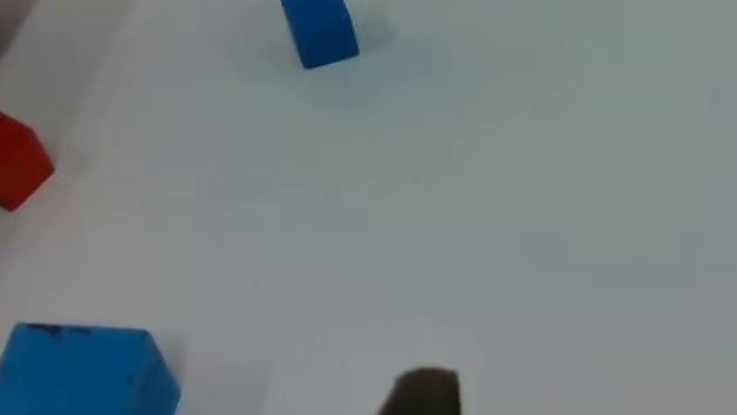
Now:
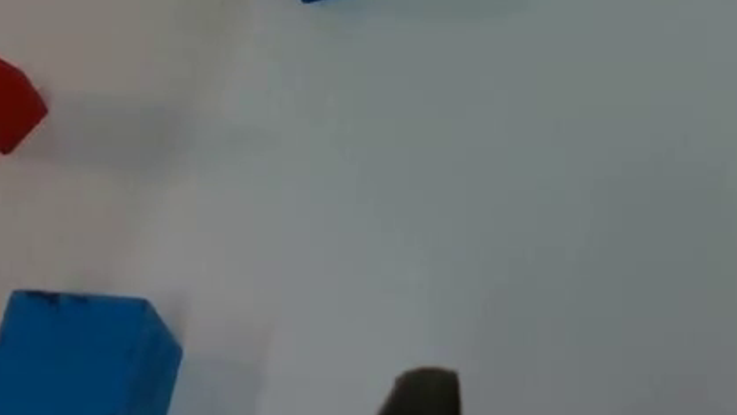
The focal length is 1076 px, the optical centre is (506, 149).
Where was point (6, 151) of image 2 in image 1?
[11, 208]
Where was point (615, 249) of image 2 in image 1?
[610, 288]
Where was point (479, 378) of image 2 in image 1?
[477, 413]
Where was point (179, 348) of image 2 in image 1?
[177, 389]
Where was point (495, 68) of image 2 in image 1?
[489, 124]
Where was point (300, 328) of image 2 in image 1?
[298, 369]
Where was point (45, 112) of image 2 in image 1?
[51, 171]
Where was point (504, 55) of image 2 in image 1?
[498, 113]
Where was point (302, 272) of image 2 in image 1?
[300, 315]
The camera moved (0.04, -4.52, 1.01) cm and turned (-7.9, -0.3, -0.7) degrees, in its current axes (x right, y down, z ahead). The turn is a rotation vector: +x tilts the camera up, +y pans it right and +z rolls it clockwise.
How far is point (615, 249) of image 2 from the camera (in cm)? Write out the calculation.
Match in image 1: (610, 288)
Lens distortion: small
Corrected for the turn = (610, 288) rotated by (7.9, 0.3, 0.7) degrees = (614, 140)
Parallax in y = 140 - 249 = -109 px
Pixels from centre = 140 - 149 = -9 px
Depth = (focal length · move down - pixels from centre · move ahead) / parallax = (1076 · (-4.52) - (-9) · 1.01) / (-109) = (-4863.52 - (-9.09)) / (-109) = -4854.43 / (-109) = 44.5 cm
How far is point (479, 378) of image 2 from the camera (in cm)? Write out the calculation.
Match in image 1: (477, 413)
Lens distortion: small
Corrected for the turn = (477, 413) rotated by (7.9, 0.3, 0.7) degrees = (481, 260)
Parallax in y = 260 - 378 = -118 px
Pixels from centre = 260 - 149 = 111 px
Depth = (focal length · move down - pixels from centre · move ahead) / parallax = (1076 · (-4.52) - 111 · 1.01) / (-118) = (-4863.52 - 112.11) / (-118) = -4975.63 / (-118) = 42.2 cm
